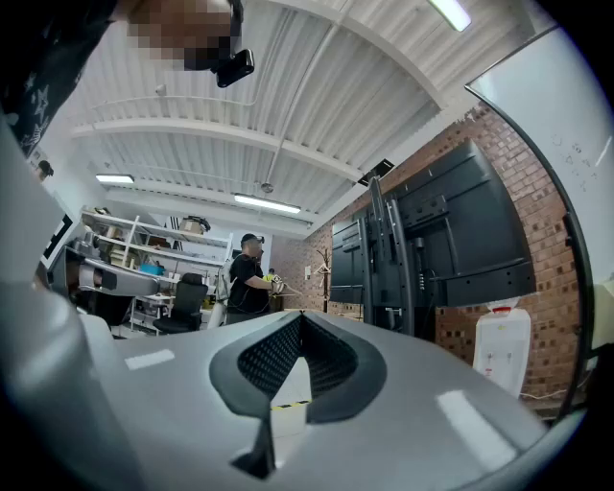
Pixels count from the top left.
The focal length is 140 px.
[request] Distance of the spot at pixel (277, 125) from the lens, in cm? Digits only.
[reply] 141.5
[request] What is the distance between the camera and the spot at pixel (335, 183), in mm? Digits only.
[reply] 2361
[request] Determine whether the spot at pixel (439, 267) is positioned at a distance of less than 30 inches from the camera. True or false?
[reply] true
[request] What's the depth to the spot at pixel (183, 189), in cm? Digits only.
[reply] 229.3
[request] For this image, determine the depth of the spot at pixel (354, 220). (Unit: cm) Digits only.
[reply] 101.9
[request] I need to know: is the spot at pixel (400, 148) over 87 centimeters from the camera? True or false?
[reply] true
